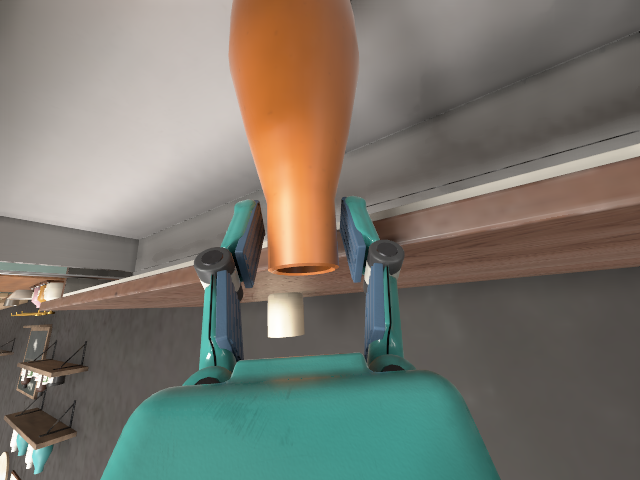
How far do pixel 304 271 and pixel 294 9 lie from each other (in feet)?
0.421

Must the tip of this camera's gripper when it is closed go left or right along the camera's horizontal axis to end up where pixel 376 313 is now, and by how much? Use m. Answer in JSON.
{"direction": "right", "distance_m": 0.028}

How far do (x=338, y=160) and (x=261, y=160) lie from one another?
39mm

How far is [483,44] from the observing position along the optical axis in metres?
0.251

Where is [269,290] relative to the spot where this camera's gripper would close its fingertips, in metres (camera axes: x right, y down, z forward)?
(-0.079, 0.095, 0.296)

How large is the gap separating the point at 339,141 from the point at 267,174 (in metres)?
0.041

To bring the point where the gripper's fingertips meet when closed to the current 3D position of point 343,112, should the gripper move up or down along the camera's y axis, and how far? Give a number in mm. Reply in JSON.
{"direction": "up", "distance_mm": 61}

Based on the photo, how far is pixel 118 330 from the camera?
1.387 meters

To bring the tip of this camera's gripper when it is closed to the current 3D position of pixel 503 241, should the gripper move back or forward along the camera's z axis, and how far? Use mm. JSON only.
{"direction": "forward", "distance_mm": 28}

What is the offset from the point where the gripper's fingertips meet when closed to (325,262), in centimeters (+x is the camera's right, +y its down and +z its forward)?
(1.2, 1.6, -2.7)

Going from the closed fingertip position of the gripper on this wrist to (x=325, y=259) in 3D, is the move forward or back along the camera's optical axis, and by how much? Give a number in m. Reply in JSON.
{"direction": "back", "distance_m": 0.026}

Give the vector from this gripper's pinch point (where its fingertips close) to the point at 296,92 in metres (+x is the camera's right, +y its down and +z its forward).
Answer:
(-0.001, -0.063, -0.021)

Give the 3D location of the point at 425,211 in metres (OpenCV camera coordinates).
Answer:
(0.067, -0.018, 0.155)

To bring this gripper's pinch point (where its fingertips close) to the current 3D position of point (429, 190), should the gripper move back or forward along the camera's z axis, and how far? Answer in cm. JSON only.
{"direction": "forward", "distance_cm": 19.3}

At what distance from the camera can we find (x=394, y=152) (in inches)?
14.48

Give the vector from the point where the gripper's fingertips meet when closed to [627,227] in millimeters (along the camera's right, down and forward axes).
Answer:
(193, -2, 11)

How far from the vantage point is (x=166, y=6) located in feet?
0.674

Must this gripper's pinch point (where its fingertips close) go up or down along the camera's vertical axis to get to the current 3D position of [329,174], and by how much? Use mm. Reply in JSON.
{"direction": "up", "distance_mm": 27}

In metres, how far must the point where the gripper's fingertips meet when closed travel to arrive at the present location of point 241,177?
0.380

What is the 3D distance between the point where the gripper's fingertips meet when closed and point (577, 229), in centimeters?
16.2
